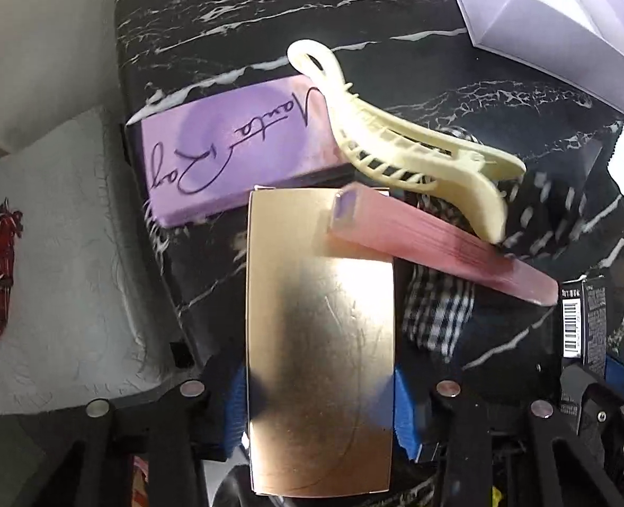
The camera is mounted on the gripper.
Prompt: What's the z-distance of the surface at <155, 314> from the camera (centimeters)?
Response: It's about 43.3 cm away.

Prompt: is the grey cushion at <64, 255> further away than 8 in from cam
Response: yes

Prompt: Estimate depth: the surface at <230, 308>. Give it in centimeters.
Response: 13.1 cm from the camera.

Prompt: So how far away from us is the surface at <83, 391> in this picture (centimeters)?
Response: Maybe 37.0 cm.

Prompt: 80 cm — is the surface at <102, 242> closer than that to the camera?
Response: yes

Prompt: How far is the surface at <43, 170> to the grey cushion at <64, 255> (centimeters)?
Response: ~16.6 cm

